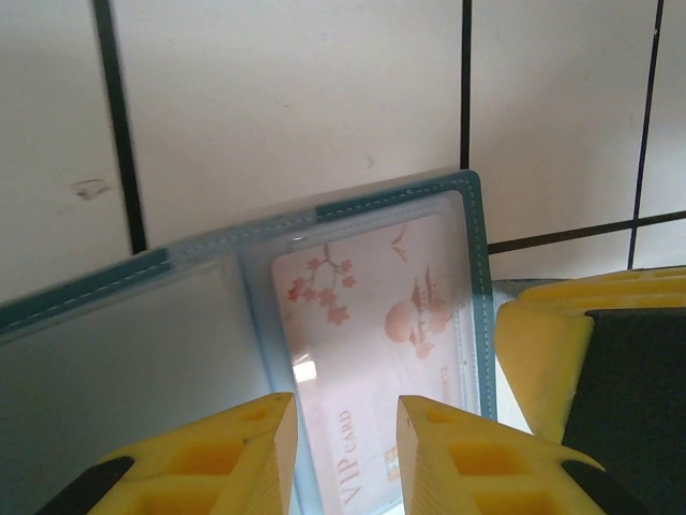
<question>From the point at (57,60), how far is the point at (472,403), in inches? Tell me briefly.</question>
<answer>roughly 6.3 in</answer>
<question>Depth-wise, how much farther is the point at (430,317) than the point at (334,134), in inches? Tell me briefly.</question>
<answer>Roughly 1.0 in farther from the camera.</answer>
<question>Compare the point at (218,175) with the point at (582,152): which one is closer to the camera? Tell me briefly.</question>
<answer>the point at (218,175)</answer>
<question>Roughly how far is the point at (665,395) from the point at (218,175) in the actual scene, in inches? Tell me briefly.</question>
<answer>Just about 4.2 in.</answer>
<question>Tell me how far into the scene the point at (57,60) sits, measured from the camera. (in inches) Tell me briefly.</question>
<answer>3.4 in or so.</answer>
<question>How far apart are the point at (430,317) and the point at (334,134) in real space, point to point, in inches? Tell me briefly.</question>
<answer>roughly 2.6 in</answer>
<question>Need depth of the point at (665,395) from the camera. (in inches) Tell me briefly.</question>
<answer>Looks like 3.1 in.</answer>
